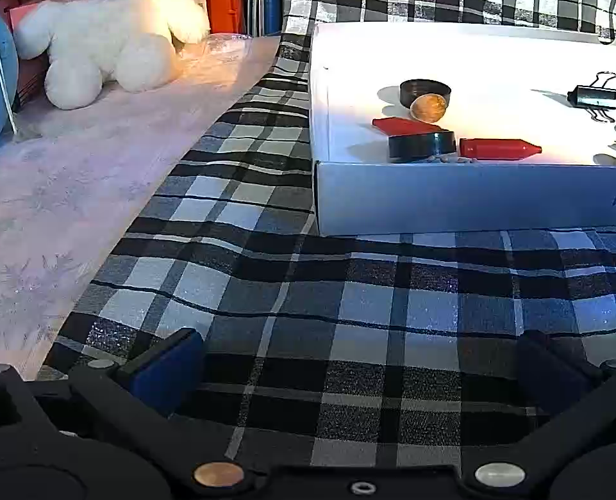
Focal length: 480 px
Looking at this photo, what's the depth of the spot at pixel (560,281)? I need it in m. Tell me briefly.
Roughly 0.168 metres from the viewpoint.
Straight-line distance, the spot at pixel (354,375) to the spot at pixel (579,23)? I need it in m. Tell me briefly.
roughly 0.390 metres
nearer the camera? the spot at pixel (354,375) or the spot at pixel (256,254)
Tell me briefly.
That would be the spot at pixel (354,375).
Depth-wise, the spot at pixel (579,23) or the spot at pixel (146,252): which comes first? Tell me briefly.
The spot at pixel (146,252), it seems.
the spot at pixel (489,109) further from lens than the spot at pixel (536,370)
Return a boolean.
True
